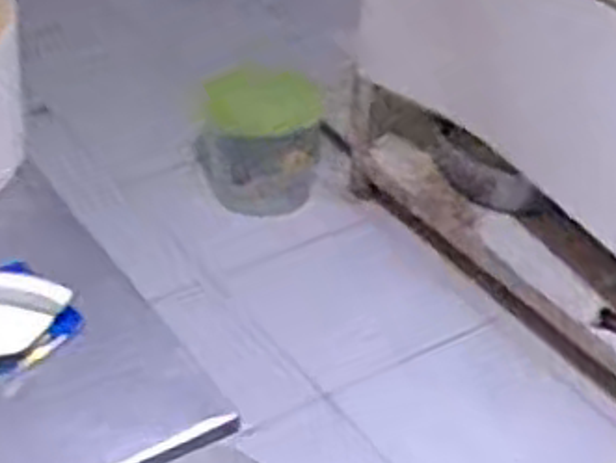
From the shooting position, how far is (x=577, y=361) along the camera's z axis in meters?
2.568

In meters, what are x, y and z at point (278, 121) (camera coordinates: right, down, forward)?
(-0.076, -0.277, 2.961)

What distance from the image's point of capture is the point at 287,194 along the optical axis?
2908 millimetres

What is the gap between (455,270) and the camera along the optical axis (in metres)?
2.749

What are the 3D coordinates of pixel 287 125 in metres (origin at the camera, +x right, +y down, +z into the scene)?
(-0.052, -0.266, 2.952)

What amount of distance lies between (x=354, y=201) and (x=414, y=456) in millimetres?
774

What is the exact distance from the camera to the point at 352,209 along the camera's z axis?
2.841 metres

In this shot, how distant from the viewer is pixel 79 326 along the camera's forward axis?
3.330ft

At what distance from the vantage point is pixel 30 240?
3.811 ft

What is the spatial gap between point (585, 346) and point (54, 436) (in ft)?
5.767

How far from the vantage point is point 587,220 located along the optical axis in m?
2.501

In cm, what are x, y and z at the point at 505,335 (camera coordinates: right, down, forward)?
(41.0, 21.7, 247.0)

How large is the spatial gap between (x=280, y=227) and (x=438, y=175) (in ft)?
1.407

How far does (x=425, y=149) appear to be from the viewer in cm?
269.7

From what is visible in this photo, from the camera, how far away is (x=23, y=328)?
103.3cm
